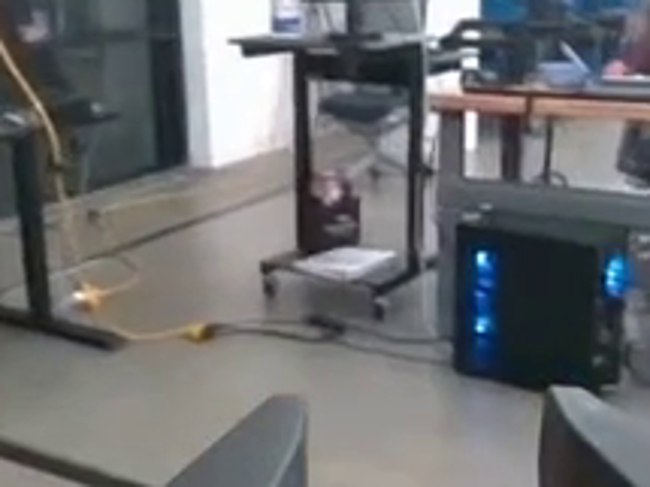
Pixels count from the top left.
Give me the range from the camera to the spot at pixel <95, 388>.
Options: 335 cm | 1490 cm | 3141 cm | 707 cm
Answer:
335 cm
Estimate the distance from the camera to the spot at pixel <485, 192>.
Options: 1566 cm | 167 cm | 353 cm | 743 cm
Answer:
353 cm
How far would I have to move to get from the spot at pixel <95, 388> to the spot at pixel <379, 458> in a straight line?
Options: 108 cm | 73 cm
Answer:
108 cm
Measure how much further back the spot at pixel <152, 234> is relative to the spot at pixel <379, 458>.
Options: 120 cm | 225 cm
Answer:
225 cm
At what distance from the camera does the spot at pixel <506, 349> appear?
Options: 524 cm | 338 cm
Answer:
338 cm
